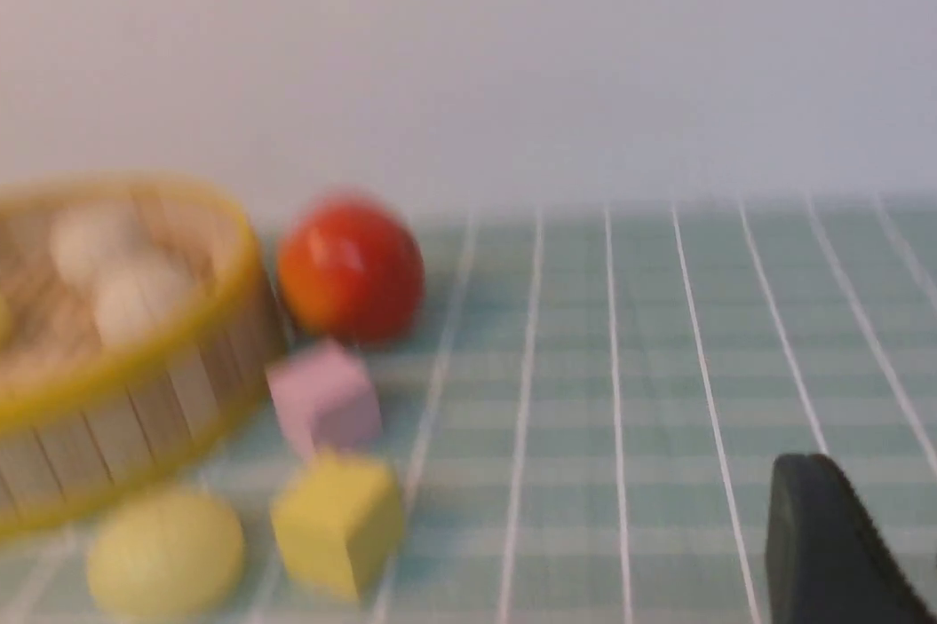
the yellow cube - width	5.0 centimetres
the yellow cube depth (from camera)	31.5 centimetres
